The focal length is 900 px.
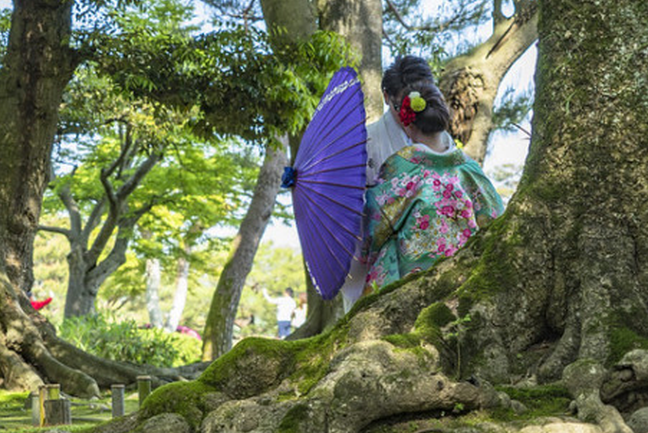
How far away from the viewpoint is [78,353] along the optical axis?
36.0ft

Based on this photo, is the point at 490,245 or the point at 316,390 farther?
the point at 490,245

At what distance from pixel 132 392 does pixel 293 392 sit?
7.30 metres

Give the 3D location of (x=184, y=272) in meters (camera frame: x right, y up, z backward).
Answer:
(-5.05, -2.05, -33.10)

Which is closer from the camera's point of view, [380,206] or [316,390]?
[316,390]

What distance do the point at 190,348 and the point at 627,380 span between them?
54.5 feet

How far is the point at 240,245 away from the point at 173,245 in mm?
10308

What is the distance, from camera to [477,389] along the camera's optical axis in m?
3.65

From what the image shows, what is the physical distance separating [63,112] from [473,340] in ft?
47.8

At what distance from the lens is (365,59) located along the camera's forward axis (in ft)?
40.8

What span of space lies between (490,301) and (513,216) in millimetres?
498

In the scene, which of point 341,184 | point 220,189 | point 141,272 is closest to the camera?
point 341,184

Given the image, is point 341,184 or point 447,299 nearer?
point 447,299

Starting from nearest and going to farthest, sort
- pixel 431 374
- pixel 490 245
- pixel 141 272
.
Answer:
pixel 431 374 → pixel 490 245 → pixel 141 272

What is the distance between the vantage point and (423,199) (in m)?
5.75

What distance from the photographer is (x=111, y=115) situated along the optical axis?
713 inches

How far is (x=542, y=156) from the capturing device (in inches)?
177

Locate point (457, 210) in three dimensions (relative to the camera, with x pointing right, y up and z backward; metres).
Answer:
(0.88, 0.04, -5.83)

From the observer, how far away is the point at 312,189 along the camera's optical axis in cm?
591

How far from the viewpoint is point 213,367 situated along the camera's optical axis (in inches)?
188

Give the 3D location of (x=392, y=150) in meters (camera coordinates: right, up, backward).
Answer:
(0.47, 0.45, -6.13)

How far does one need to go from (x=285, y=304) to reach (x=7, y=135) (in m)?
11.3

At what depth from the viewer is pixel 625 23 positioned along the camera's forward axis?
436 centimetres
